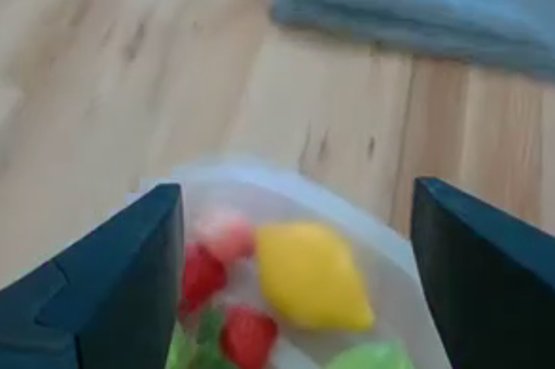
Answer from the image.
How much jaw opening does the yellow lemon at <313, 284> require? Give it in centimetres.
The estimated width of the yellow lemon at <313, 284> is 4.4 cm.
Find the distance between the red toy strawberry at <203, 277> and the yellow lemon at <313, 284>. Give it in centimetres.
The distance from the red toy strawberry at <203, 277> to the yellow lemon at <313, 284> is 5.0 cm.
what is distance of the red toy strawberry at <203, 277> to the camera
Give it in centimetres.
The estimated depth of the red toy strawberry at <203, 277> from the camera is 27.8 cm.
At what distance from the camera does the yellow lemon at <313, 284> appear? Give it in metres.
The yellow lemon at <313, 284> lies at roughly 0.262 m from the camera.
